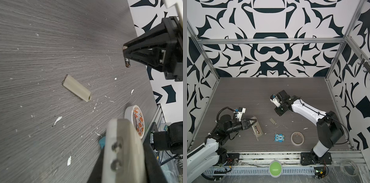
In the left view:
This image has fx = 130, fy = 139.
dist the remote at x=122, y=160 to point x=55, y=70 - 19.7 cm
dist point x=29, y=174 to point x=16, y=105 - 7.6 cm
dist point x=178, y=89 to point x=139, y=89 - 30.8 cm
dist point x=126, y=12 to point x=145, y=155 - 68.0 cm
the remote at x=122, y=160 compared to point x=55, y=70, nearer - The remote at x=122, y=160
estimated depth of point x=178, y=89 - 64.2 cm
